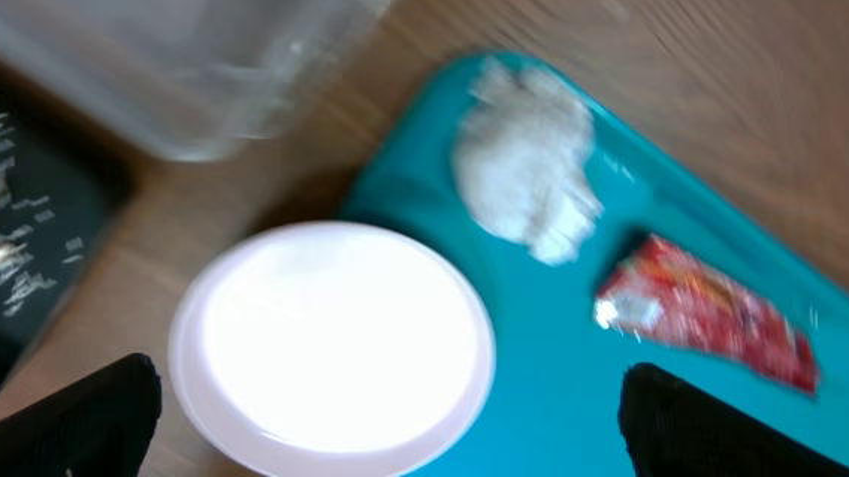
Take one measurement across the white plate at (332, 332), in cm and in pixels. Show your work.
Physical size ≈ 18.5 cm
Edge pixels: (171, 349), (494, 349)
Size in pixels = 494 − 171 = 323 px
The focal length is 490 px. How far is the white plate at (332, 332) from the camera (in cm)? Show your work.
Depth = focal length × physical size / size in pixels = 490 × 18.5 / 323 = 28.1 cm
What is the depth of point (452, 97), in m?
0.272
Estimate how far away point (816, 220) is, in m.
0.287
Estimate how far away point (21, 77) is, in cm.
27.7
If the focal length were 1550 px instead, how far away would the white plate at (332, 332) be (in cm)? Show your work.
Depth = focal length × physical size / size in pixels = 1550 × 18.5 / 323 = 88.8 cm
